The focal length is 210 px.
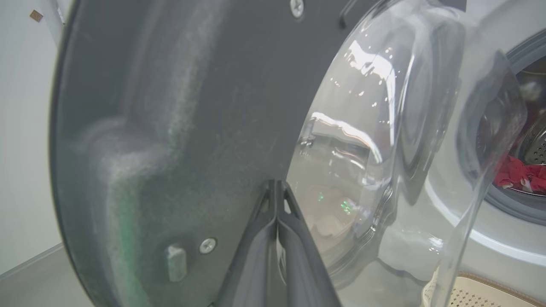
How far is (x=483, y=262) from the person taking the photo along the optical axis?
38.7 centimetres

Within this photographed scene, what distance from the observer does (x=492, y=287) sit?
0.384 meters

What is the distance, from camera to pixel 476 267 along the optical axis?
39.8 cm

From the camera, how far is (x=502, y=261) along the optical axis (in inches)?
14.39

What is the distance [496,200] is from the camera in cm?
34.8

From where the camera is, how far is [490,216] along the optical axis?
1.193ft
